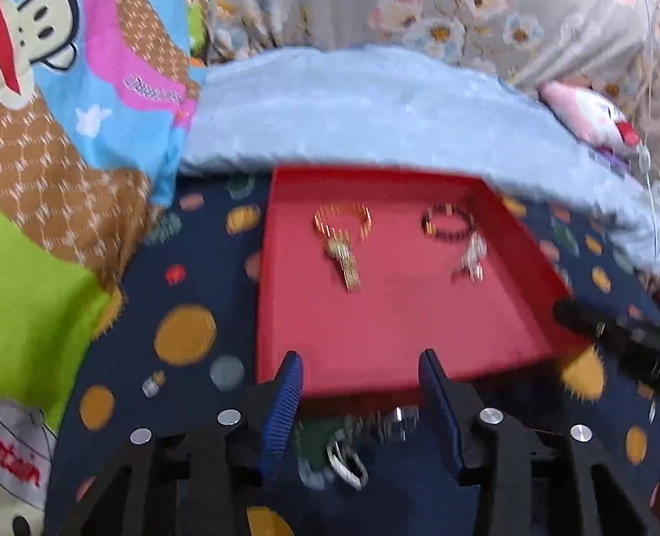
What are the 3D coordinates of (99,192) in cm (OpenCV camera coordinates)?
(-24.9, -8.1, 26.1)

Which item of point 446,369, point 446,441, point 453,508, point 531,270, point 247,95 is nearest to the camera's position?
point 446,441

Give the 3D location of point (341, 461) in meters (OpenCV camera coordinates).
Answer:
(0.004, 0.115, 0.161)

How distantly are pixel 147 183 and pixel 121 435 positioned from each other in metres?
0.243

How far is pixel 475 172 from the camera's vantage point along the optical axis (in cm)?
37.6

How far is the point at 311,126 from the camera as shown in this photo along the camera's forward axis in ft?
1.369

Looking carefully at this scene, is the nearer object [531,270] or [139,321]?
[139,321]

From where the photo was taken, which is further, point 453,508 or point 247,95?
point 247,95

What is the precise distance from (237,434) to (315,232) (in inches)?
9.81

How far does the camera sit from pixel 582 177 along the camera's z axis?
46.1 centimetres

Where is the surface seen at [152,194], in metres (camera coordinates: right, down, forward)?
(-0.203, -0.084, 0.309)

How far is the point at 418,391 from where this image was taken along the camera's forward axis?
0.521 ft

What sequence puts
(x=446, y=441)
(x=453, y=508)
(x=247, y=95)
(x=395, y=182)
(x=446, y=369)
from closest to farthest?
(x=446, y=441), (x=453, y=508), (x=446, y=369), (x=395, y=182), (x=247, y=95)

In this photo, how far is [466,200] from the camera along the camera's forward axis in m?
0.352

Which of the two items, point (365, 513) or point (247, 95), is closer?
point (365, 513)

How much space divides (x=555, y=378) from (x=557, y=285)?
0.080 m

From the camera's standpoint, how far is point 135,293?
24.6 cm

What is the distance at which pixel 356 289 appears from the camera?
259 mm

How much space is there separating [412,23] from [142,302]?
3.679 ft

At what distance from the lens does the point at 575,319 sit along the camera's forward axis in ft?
0.439

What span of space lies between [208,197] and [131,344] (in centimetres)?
20.8

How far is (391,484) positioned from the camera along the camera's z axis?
0.151 meters

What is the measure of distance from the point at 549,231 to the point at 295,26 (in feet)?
3.308
